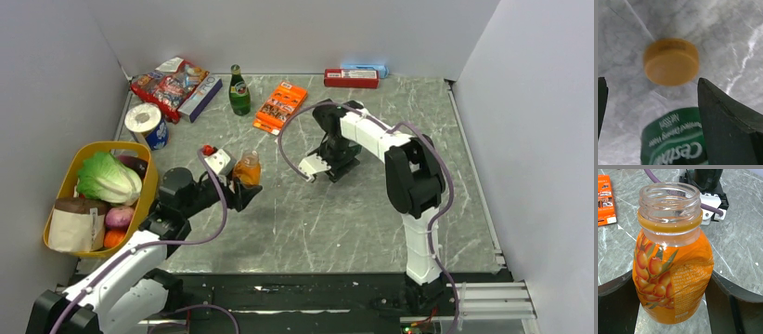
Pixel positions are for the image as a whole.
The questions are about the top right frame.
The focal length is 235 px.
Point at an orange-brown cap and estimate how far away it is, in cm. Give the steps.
Pixel: (671, 61)
Edge pixels: (643, 62), (699, 62)
Size in pixels = 699 - 643 = 56 px
Real size ≈ 3.9 cm
Distance from the camera = focal length * real size / size in pixels = 235 * 3.9 / 56 = 16.4 cm
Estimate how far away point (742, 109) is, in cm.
9.1
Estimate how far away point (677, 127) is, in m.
0.155
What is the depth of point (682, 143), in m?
0.147
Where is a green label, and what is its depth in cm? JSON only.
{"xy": [675, 156], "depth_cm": 14.3}
